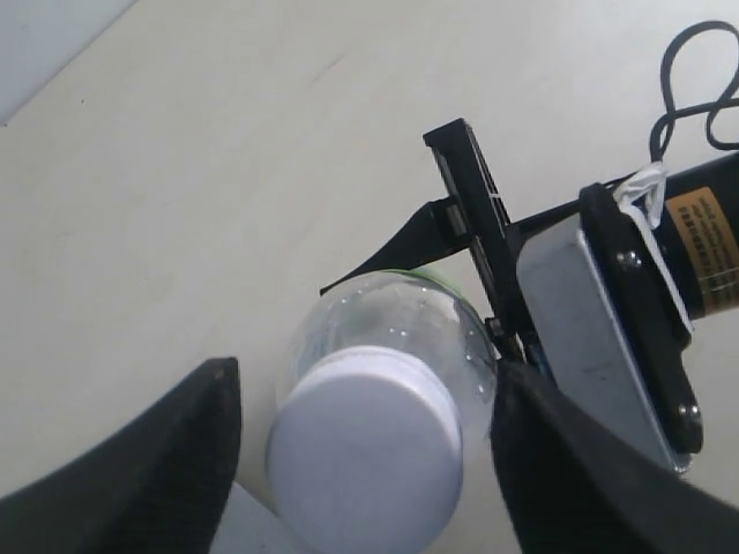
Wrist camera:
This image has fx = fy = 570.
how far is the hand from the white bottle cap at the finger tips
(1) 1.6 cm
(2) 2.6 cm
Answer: 1
